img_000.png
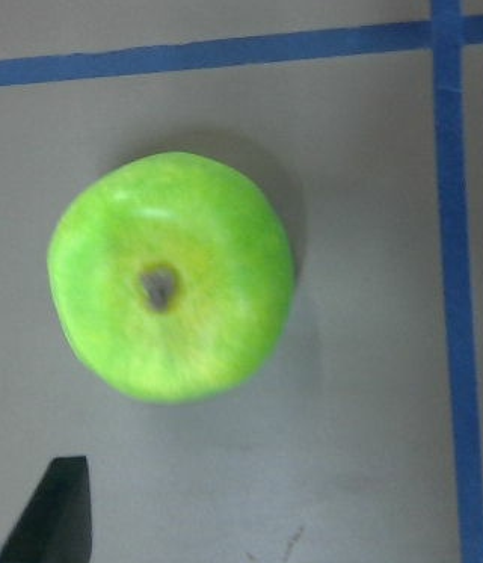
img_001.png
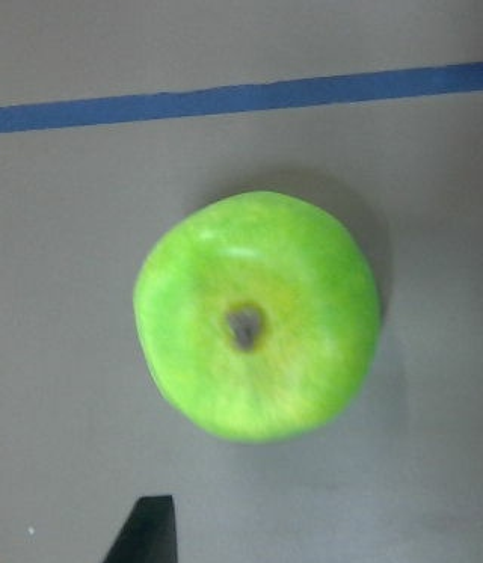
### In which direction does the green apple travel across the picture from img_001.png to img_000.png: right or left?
left

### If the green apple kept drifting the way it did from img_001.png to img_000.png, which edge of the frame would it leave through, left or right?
left

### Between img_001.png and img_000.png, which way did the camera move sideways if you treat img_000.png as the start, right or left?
left

